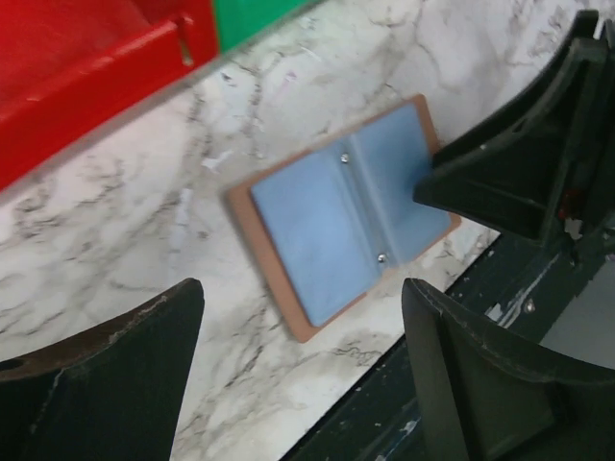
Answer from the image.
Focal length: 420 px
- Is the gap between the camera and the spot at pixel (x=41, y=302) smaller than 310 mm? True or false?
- True.
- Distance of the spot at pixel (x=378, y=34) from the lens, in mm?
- About 268 mm.
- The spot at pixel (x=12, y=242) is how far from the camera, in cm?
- About 18.3 cm.
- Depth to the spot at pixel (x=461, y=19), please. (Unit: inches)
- About 11.9 in.
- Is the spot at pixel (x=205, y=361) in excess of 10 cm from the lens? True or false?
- True.
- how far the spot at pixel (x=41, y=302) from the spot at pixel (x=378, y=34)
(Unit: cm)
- About 24.2 cm.
